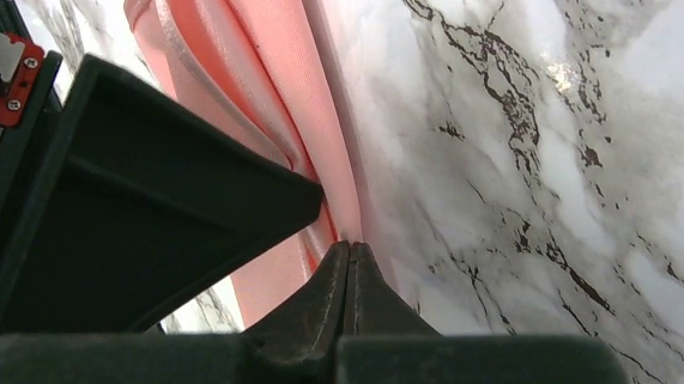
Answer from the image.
[request] Relative to where the hand is now, is the pink cloth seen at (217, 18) left or right?
[reply] Left, judging by the image.
[request] Please estimate how far the pink cloth lies ahead of the gripper tips along its pointing axis. [inches]
[reply] Approximately 2.3 inches.
